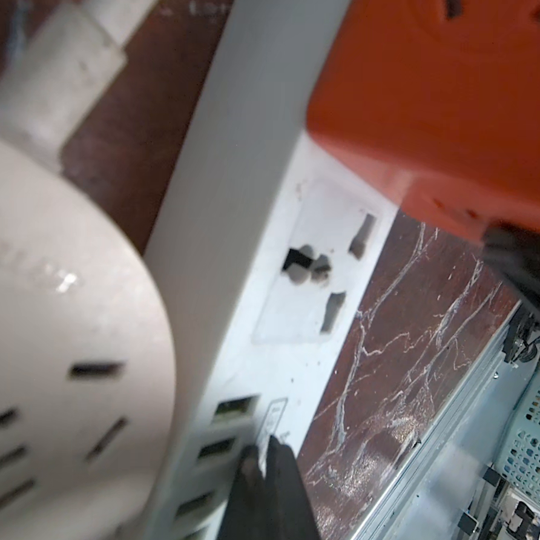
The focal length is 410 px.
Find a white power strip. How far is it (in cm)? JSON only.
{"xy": [272, 230], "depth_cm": 7.4}
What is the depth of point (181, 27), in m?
0.082
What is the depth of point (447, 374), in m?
0.353
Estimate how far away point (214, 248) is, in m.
0.079
